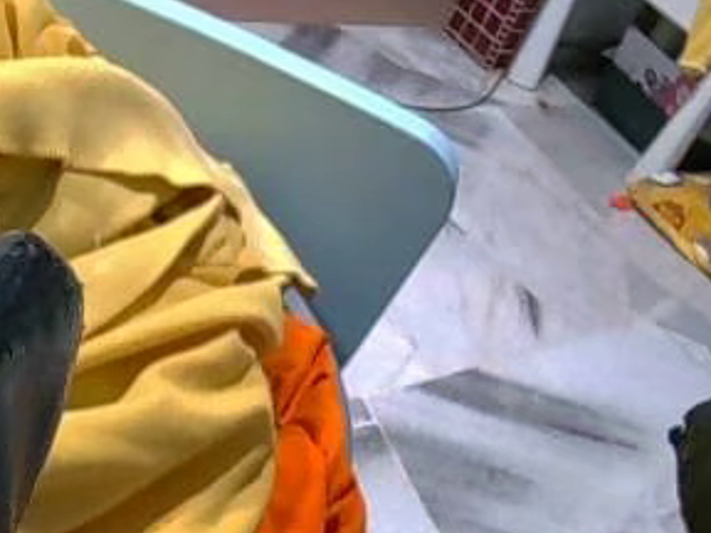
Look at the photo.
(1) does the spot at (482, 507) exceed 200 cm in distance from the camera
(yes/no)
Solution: no
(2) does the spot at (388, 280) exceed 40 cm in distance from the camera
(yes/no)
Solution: yes
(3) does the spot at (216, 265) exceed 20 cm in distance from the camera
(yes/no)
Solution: yes
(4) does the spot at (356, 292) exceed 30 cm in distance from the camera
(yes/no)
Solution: yes
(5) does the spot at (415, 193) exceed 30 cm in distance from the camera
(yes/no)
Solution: yes
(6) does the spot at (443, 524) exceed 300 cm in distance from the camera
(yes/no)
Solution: no
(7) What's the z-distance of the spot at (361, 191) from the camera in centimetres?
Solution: ~53.4 cm
